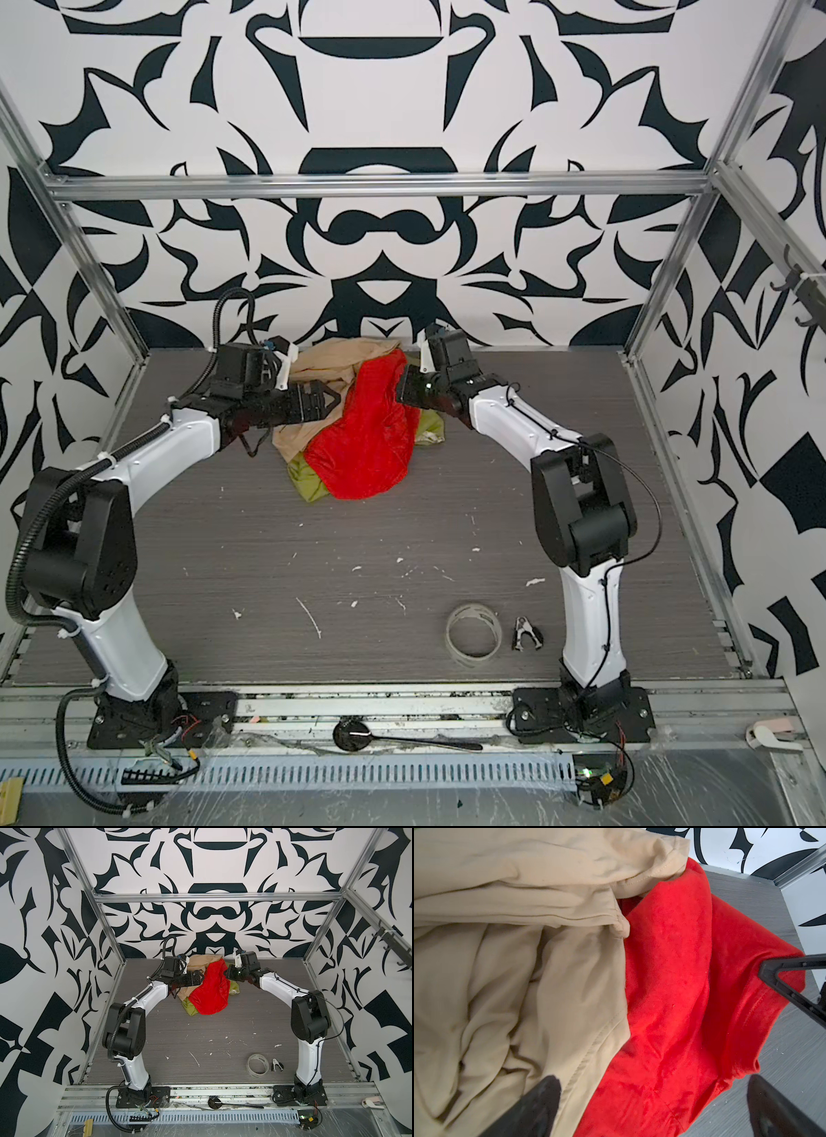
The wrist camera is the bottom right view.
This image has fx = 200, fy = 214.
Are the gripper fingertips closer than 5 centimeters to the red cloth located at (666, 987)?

No.

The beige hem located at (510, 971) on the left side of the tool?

Yes.

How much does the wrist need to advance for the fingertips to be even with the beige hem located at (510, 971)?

7.3 centimeters.

